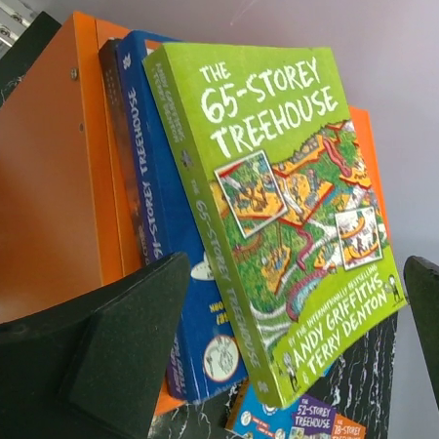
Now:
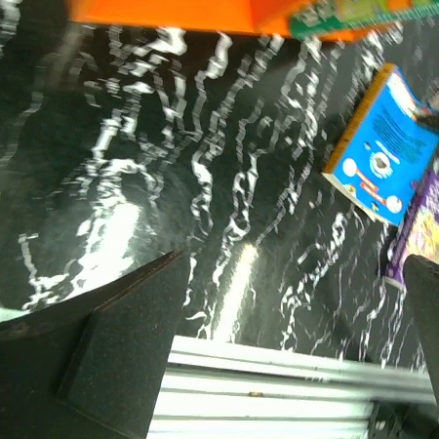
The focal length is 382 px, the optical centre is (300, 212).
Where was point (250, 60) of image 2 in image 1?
hidden
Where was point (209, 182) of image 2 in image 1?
out of view
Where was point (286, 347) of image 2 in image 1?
out of view
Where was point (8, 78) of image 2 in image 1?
out of view
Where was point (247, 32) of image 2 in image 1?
hidden
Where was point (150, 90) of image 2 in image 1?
hidden
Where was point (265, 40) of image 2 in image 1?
hidden
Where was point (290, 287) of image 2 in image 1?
out of view
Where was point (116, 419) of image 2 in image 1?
on the gripper
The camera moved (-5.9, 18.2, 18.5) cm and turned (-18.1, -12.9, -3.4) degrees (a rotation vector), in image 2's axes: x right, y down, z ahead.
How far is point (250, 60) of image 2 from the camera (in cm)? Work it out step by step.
Match in image 1: hidden, so can't triangulate
Depth: about 43.9 cm
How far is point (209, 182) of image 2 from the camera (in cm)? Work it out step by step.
Match in image 1: out of view, so can't triangulate
Depth: about 42.1 cm
